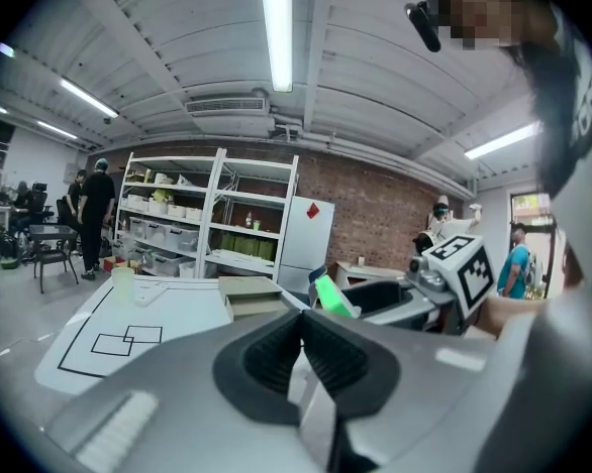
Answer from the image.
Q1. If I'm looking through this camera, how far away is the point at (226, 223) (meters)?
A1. The camera's distance to the point at (226, 223) comes out to 2.4 metres.

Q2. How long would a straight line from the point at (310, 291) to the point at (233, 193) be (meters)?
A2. The straight-line distance between the point at (310, 291) and the point at (233, 193) is 1.4 metres.

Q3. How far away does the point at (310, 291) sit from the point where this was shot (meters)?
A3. From the lens, the point at (310, 291) is about 1.3 metres away.

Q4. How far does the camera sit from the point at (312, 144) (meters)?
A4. The point at (312, 144) sits 2.1 metres from the camera.

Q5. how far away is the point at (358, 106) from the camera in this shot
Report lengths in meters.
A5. Along the camera's viewing axis, the point at (358, 106) is 1.6 metres out.

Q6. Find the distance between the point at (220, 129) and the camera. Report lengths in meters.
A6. The point at (220, 129) sits 2.1 metres from the camera.

